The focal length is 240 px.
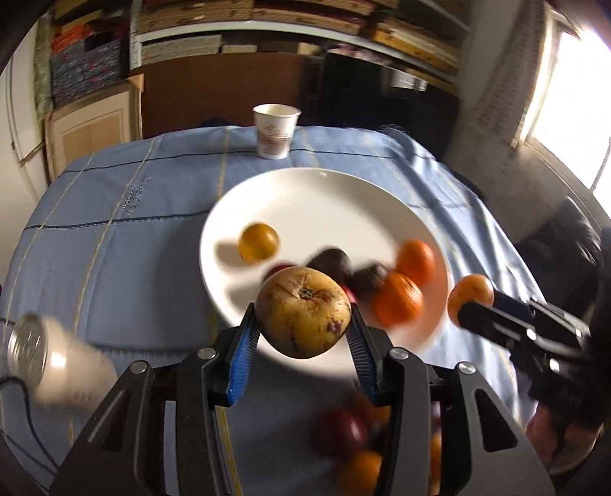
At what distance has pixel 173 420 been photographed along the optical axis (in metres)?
0.122

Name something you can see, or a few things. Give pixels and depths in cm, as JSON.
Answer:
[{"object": "wide white ceramic plate", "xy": [324, 198], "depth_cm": 30.0}, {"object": "white paper cup", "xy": [276, 131], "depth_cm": 33.1}, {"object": "small yellow fruit", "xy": [259, 242], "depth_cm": 20.3}, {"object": "blue checked tablecloth", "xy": [114, 229], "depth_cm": 22.5}]

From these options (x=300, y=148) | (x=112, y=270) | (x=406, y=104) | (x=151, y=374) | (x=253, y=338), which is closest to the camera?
(x=151, y=374)

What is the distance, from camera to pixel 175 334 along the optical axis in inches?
6.66

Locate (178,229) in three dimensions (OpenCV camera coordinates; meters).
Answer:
(-0.143, -0.025, 0.243)

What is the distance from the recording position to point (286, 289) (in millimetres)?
104

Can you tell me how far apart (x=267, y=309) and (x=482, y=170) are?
163.8 cm

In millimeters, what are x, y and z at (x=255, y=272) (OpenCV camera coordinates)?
(-43, 20, 215)

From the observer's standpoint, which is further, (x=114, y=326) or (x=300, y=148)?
(x=300, y=148)

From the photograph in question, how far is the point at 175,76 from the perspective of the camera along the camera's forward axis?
2.432ft

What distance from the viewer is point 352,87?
923 mm

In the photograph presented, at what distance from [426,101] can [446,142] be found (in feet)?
1.140

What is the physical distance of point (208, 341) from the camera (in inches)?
6.76

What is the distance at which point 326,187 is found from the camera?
30.3 centimetres

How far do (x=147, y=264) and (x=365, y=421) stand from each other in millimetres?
245

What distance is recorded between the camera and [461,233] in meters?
0.307

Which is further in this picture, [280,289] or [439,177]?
[439,177]
